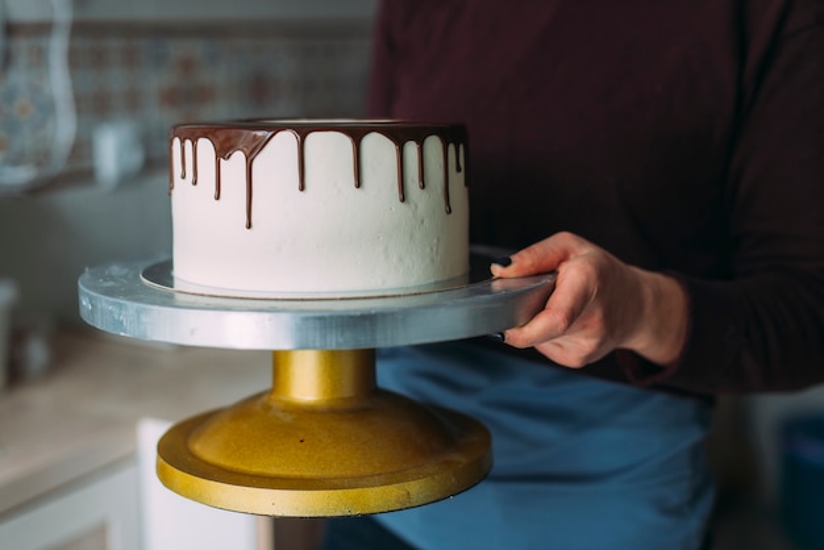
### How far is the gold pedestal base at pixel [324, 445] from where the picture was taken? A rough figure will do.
42 inches

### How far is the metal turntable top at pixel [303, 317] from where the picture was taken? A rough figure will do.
38 inches

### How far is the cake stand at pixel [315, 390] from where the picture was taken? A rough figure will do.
44 inches

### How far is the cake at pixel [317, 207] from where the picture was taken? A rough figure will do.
42 inches

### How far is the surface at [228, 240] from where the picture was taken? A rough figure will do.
42 inches

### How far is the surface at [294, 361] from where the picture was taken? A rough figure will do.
44 inches

